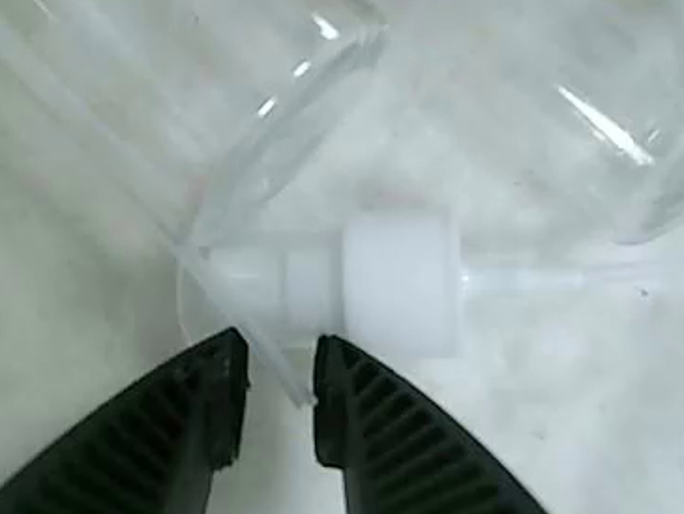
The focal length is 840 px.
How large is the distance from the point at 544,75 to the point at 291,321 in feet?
0.25

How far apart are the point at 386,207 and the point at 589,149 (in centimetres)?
4.4

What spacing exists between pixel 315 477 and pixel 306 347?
0.083ft

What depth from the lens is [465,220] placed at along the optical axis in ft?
0.56

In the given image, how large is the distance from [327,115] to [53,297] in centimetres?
6.5

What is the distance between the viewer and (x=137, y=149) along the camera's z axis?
0.17 metres

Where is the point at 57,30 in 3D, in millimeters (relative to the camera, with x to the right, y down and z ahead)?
(-56, -44, 164)

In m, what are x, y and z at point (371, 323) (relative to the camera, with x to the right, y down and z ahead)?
(0.005, 0.012, 0.152)

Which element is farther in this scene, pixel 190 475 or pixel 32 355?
pixel 32 355

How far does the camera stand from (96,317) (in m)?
0.16

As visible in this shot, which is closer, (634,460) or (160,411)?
(160,411)

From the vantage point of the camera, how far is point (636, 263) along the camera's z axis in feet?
0.56

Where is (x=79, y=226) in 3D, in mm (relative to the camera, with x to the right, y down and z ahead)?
(-52, -6, 165)

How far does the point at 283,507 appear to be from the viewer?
0.15 metres

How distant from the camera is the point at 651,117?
0.581ft

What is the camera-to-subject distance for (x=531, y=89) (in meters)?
0.18

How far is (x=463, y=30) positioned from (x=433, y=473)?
0.11 m

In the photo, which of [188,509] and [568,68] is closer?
[188,509]

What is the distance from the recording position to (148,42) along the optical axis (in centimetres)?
17.2

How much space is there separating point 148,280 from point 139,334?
1.1cm

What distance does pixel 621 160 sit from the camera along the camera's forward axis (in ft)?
0.57
